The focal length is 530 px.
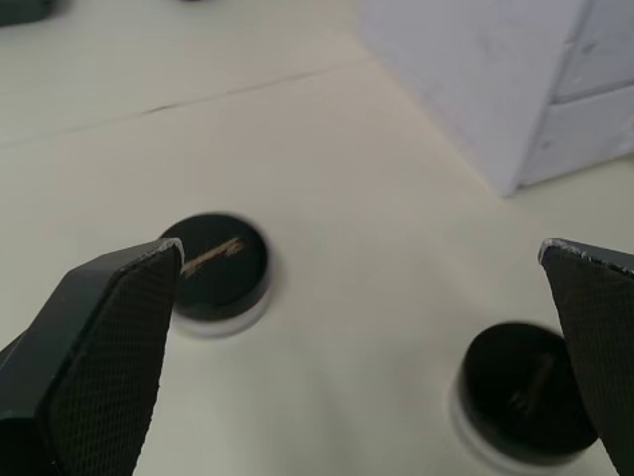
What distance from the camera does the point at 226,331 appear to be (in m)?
0.236

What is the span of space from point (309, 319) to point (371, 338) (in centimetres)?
2.9

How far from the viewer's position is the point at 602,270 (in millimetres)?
83

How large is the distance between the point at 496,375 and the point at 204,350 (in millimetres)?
120

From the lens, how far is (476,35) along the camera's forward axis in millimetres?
271

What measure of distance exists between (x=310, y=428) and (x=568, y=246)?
0.475 feet

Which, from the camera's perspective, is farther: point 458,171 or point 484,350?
point 458,171

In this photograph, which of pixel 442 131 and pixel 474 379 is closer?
pixel 474 379

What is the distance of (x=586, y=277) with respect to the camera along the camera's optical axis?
0.087 metres

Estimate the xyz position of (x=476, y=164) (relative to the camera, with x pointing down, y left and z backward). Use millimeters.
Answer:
(-43, -93, -310)

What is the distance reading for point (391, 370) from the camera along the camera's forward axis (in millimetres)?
226

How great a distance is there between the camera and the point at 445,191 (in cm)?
30.0

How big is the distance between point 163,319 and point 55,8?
44.9 centimetres

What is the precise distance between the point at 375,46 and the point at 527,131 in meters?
0.161

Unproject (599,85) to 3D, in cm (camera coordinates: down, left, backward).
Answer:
(-7.3, -13.6, -24.9)

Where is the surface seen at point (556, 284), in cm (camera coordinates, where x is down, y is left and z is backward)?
(0.8, -4.3, -9.5)

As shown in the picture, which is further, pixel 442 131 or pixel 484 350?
pixel 442 131

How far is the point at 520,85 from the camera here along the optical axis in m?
0.252

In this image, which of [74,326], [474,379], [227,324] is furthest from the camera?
[227,324]

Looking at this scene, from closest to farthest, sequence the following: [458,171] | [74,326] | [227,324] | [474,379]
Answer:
[74,326] → [474,379] → [227,324] → [458,171]

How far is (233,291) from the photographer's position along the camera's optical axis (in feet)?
0.741

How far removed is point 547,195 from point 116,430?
11.01 inches

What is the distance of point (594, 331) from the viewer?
3.35 inches
